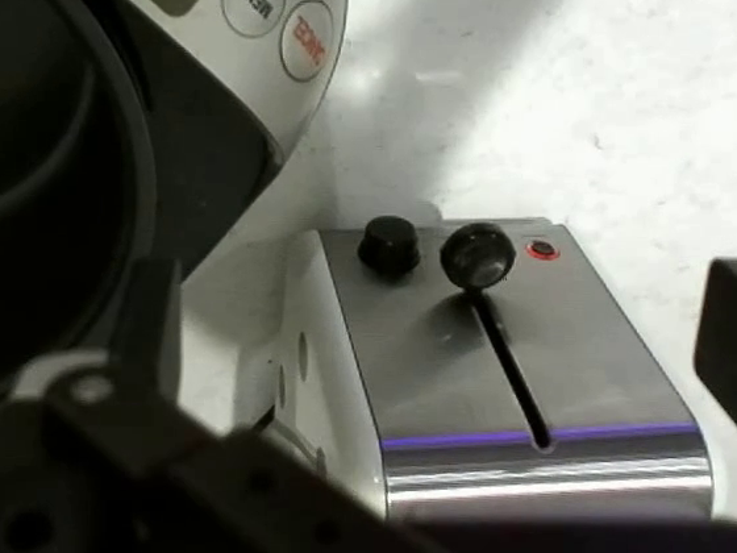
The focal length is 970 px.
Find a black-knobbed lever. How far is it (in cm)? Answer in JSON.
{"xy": [479, 254], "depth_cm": 41.7}
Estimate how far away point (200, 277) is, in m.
0.512
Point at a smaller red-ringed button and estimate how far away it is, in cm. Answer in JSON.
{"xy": [541, 250], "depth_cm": 46.3}
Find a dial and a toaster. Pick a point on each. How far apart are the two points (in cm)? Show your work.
Dial: pixel (387, 246), depth ≈ 43.9 cm
Toaster: pixel (416, 362), depth ≈ 39.8 cm
Difference in the image plane ≈ 4.6 cm
Depth difference = 43.9 − 39.8 = 4.1 cm
Distance = √(difference in the image plane² + depth difference²) = √(4.6² + 4.1²) = 6.2 cm
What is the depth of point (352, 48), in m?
0.452
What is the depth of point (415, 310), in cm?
42.4
